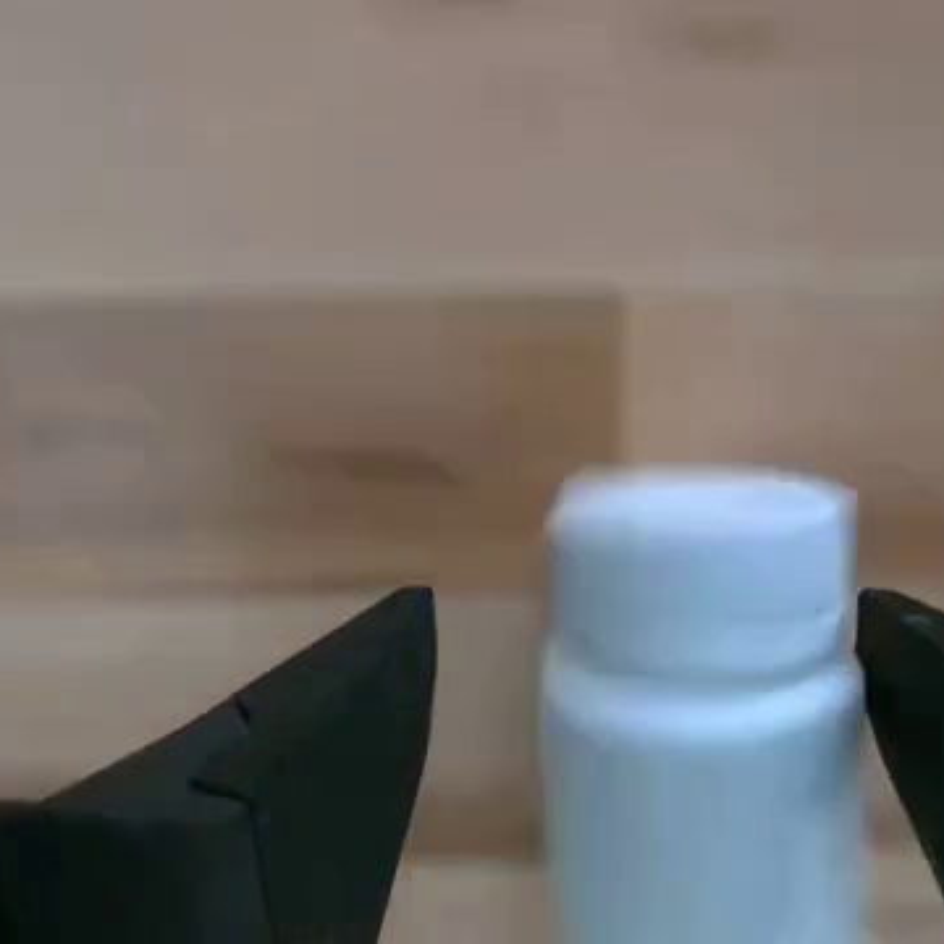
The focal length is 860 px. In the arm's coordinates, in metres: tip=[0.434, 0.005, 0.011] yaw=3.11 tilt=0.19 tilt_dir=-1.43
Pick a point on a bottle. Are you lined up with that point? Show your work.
Bottle: pixel (701, 677)
Where the gripper would land: (662, 619)
Gap right in the image: about 0.004 m
Gap up in the image: about -0.004 m
Image right, in the arm's axes = (cos(yaw), sin(yaw)) = (cos(3.11), sin(3.11)) = (-1.000, 0.032)
Image up, in the arm's axes = (-sin(yaw), cos(yaw)) = (-0.032, -1.000)
Move = gap right * image right + gap up * image up = 0.004 * (-1.000, 0.032) + (-0.004) * (-0.032, -1.000) = (-0.004, 0.004) m
New position = tip + move = (0.434, 0.005) + (-0.004, 0.004) = (0.430, 0.009) m
Length of the move = sqrt((-0.004)^2 + 0.004^2) = 0.006 m
Lined up (within 0.02 m)? 0.006 < 0.02, so yes
